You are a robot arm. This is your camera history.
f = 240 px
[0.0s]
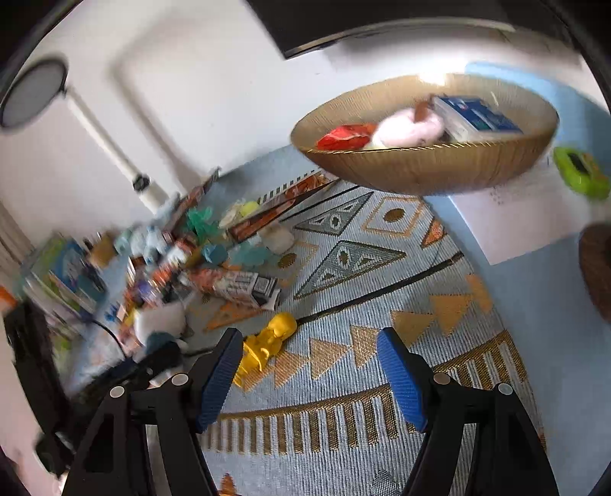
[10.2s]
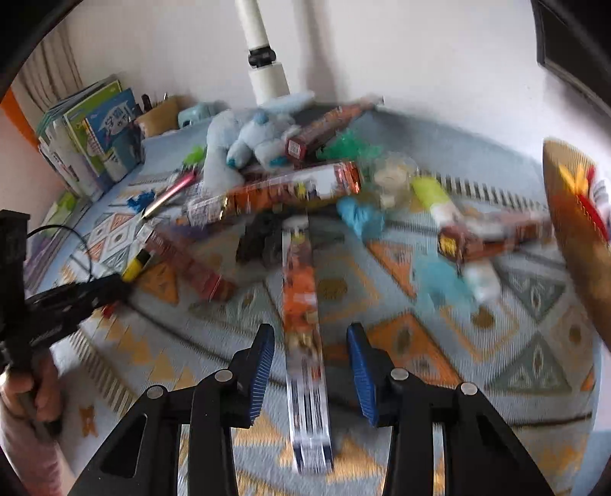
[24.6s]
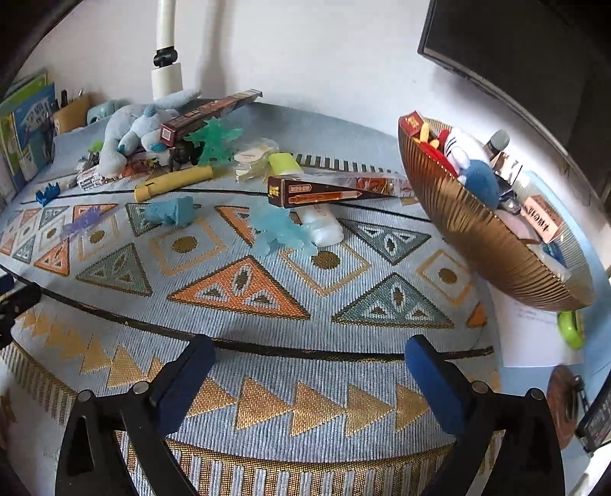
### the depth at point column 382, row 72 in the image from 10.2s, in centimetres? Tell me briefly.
About 23.1 centimeters from the camera.

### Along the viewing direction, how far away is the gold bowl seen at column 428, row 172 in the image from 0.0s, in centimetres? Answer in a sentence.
It's roughly 10.7 centimeters from the lens.

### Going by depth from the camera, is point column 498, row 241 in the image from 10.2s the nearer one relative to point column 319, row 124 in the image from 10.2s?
Yes

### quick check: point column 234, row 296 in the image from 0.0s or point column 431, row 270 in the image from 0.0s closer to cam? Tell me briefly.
Going with point column 431, row 270 in the image from 0.0s.

